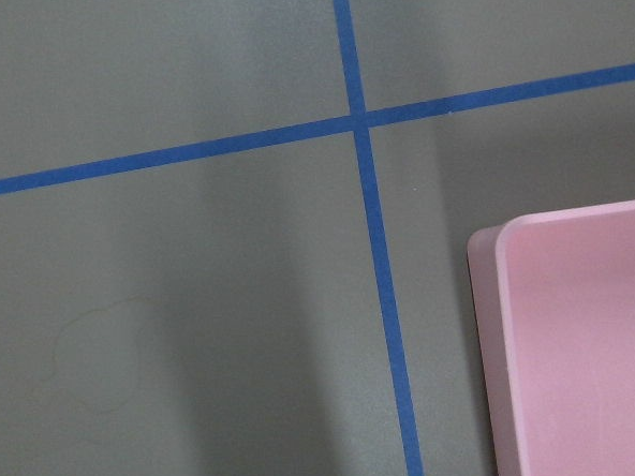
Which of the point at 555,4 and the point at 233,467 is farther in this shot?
the point at 233,467

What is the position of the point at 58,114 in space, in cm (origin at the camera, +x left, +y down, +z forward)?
(17.4, -8.3, 33.2)

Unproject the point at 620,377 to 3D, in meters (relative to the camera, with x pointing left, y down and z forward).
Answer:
(-0.189, 0.087, 0.309)

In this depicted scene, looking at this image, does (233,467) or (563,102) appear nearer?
(563,102)

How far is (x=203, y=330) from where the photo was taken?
0.330 meters

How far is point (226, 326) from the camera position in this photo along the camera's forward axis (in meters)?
0.329

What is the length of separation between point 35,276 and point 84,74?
14.0cm

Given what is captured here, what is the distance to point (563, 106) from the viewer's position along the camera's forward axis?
0.307m

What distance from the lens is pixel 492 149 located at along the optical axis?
0.312 meters

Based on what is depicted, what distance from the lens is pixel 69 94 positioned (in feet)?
1.086

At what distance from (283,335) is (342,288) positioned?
0.162 feet

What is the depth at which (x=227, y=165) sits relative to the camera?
32.5 cm

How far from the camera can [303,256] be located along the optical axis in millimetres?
323

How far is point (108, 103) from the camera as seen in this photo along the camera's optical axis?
1.080 ft

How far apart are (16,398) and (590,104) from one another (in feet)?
1.392

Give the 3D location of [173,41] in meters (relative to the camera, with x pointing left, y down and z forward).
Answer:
(0.095, -0.129, 0.324)

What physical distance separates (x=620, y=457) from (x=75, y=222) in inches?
15.08

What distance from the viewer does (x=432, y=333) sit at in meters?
0.319

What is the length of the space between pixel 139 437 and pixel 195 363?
0.064 meters

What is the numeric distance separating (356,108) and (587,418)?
244 mm

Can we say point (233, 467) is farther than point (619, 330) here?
Yes
